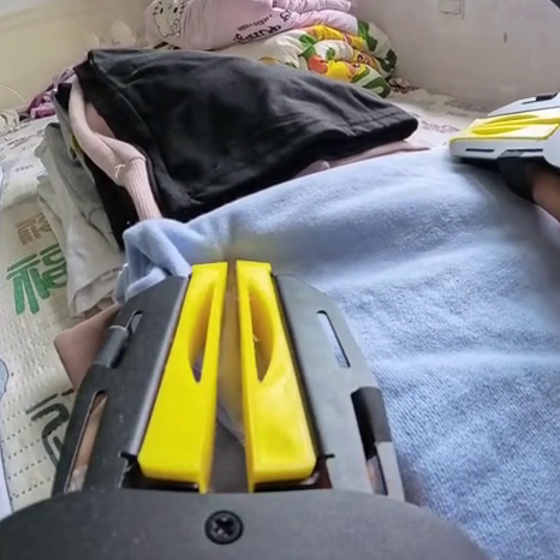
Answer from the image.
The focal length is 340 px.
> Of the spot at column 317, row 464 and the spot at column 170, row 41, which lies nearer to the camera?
spot at column 317, row 464
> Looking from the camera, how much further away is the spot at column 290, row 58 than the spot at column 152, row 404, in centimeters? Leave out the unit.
82.2
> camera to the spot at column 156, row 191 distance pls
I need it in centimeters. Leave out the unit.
24.9
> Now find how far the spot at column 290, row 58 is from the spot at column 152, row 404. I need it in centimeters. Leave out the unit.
108.0
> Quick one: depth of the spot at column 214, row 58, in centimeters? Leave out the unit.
30.1
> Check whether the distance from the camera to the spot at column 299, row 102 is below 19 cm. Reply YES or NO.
NO
